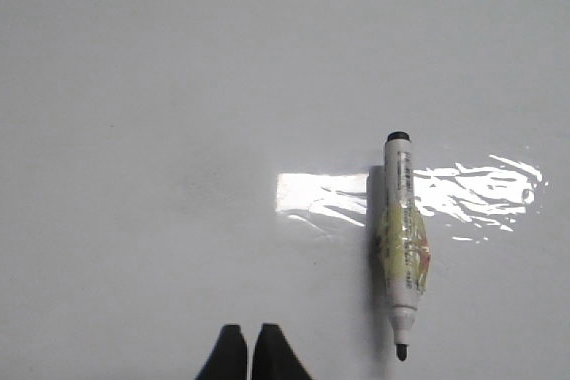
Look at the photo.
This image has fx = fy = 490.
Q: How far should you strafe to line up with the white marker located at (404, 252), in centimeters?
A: 8.4 centimeters to the right, more or less.
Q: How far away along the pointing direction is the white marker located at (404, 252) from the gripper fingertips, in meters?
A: Close to 0.141 meters.
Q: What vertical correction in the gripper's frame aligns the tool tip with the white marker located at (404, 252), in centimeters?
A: Move the gripper 3.6 centimeters down.
